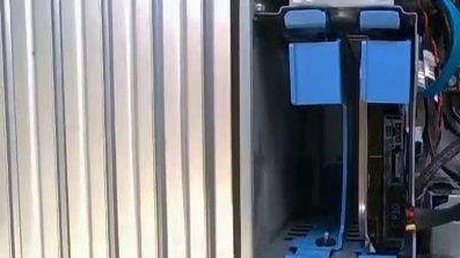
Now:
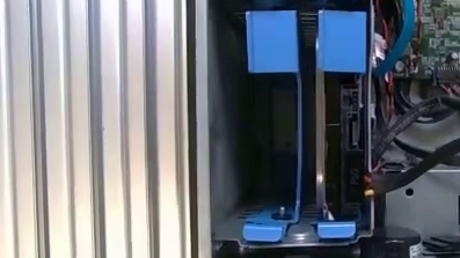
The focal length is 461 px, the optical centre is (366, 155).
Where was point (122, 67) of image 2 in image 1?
[181, 82]
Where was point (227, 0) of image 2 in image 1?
[273, 26]
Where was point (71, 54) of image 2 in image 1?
[136, 71]
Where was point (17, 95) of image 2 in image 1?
[90, 109]
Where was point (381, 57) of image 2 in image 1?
[431, 76]
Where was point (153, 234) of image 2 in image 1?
[209, 242]
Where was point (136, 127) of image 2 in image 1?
[194, 140]
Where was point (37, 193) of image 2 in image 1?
[106, 201]
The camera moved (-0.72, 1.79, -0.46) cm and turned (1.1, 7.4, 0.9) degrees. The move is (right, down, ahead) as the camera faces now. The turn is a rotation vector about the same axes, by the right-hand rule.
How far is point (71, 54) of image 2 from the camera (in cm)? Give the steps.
Match in image 1: (136, 71)
Lens distortion: small
With the camera's turn undone = (136, 71) rotated by (-1.1, -7.4, -0.9) degrees = (56, 78)
Shift in y = 78 - 54 = 24 px
Pixels from centre = 78 - 155 = -77 px
Depth = (focal length * move down - pixels from centre * move ahead) / shift = (461 * 1.79 - (-77) * (-0.46)) / 24 = (825.19 - 35.42) / 24 = 789.77 / 24 = 32.9 cm
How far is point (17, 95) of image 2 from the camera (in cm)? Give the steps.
Match in image 1: (90, 109)
Lens distortion: too large to triangulate
Depth ≈ 32.5 cm
